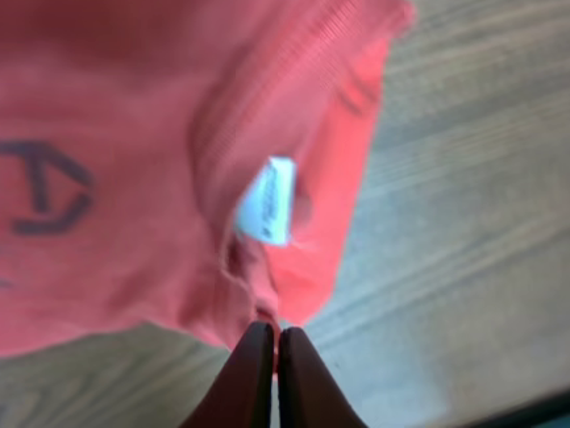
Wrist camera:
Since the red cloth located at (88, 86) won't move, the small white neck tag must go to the left in the image to meet it.
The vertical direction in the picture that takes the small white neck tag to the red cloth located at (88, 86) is up.
